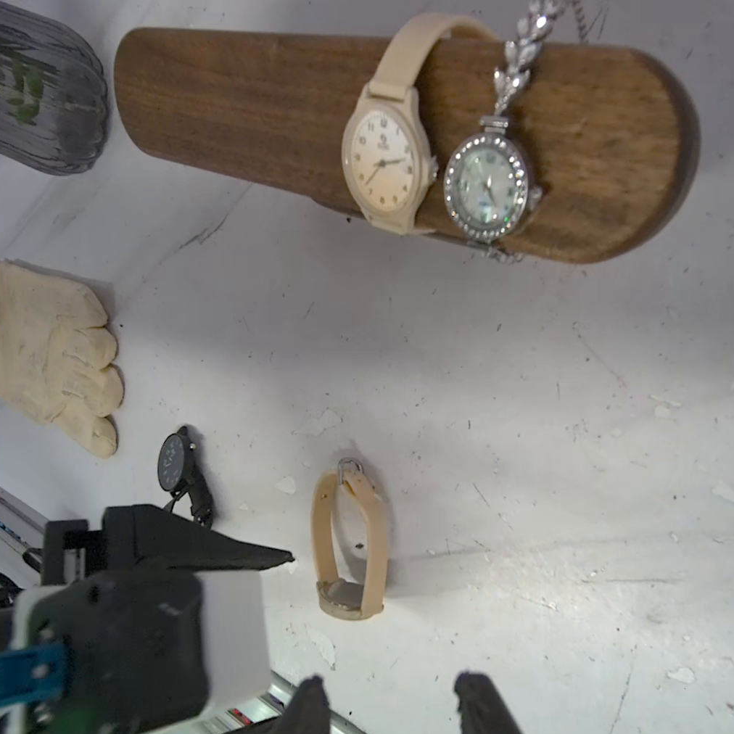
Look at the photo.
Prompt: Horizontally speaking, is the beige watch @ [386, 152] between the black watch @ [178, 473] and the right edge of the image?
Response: yes

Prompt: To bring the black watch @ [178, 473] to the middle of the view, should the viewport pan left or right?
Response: left

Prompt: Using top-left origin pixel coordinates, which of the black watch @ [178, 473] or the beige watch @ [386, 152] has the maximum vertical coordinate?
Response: the black watch

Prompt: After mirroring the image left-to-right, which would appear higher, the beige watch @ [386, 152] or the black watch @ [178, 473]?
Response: the beige watch

